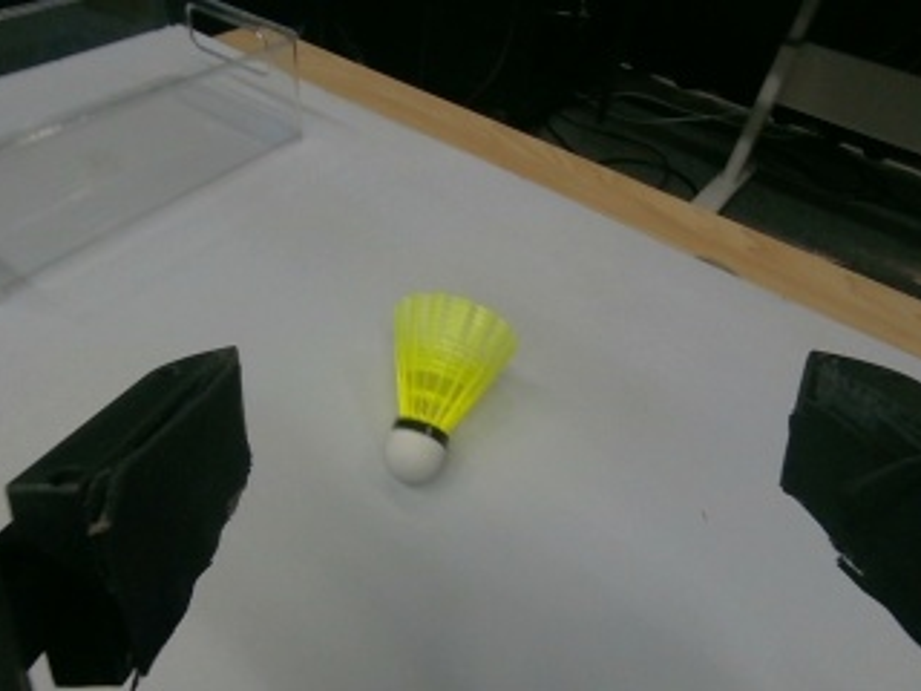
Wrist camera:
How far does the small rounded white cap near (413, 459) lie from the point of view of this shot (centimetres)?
Approx. 27.3 cm

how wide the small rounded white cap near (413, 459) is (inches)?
Approx. 1.1 in

